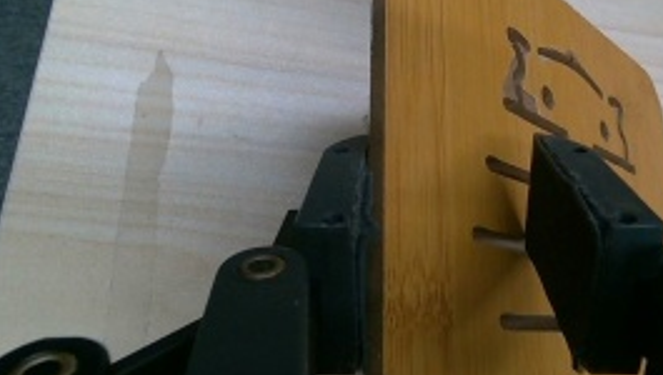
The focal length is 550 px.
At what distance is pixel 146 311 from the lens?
0.144 metres

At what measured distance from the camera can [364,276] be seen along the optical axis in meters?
0.081

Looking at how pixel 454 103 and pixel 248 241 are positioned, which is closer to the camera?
pixel 454 103

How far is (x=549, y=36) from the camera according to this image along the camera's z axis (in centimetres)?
14.4

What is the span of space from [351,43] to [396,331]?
0.115 metres

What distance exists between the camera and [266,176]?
0.157 meters

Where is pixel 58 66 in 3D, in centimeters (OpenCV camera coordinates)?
(-7.3, -3.3, 15.7)

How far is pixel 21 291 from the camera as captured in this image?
0.141m

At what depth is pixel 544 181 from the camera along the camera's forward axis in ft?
0.295

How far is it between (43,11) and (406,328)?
85.7 cm

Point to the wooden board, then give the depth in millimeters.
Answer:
[466,106], 100 millimeters

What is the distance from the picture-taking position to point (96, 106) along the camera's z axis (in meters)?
0.156

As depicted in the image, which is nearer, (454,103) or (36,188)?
(454,103)

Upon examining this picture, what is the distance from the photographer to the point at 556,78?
139 millimetres

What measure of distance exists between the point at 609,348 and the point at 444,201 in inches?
1.33

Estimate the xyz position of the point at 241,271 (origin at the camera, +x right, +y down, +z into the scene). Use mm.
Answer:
(-11, 11, 72)

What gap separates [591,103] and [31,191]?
15.5 cm

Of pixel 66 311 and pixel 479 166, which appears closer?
pixel 479 166
